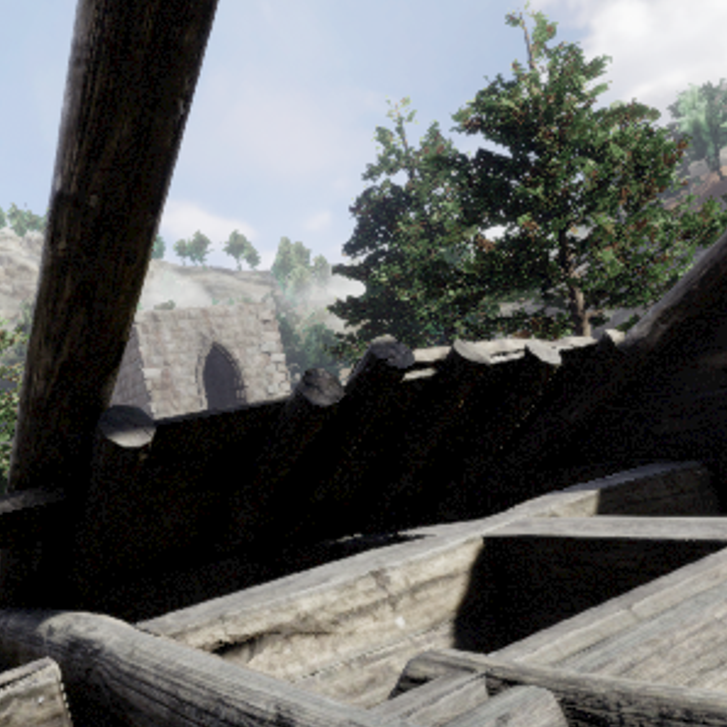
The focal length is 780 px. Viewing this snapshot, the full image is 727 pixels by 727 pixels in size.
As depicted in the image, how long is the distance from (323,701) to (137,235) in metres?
2.10

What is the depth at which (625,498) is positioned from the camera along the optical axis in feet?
17.4

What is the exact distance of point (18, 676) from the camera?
3.11 metres

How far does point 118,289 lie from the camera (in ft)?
11.3

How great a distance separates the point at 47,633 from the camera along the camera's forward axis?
4.00 m

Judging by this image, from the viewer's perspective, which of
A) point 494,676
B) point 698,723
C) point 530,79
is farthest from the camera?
point 530,79

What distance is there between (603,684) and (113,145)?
2.48m

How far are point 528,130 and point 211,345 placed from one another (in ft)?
60.6

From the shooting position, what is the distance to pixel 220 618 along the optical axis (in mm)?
3436

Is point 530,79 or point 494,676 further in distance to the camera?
point 530,79

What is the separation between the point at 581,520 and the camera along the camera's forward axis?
167 inches

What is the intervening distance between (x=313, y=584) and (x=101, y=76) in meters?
2.45

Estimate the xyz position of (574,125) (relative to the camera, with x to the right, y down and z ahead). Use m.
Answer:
(3.07, -3.47, 12.16)

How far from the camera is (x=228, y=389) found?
34696mm

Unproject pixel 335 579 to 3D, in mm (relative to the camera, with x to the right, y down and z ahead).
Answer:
(-151, 1095, 3846)

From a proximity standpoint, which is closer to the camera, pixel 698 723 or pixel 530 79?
pixel 698 723

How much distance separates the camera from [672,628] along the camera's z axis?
2201 millimetres

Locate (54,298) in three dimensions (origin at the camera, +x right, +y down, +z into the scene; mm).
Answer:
(-1384, -279, 3424)

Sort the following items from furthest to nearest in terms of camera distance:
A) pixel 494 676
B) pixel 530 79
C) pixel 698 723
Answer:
pixel 530 79, pixel 494 676, pixel 698 723

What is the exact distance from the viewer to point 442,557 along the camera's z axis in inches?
167

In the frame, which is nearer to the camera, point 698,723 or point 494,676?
point 698,723

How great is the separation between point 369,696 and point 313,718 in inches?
76.9

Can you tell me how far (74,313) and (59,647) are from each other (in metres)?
1.71
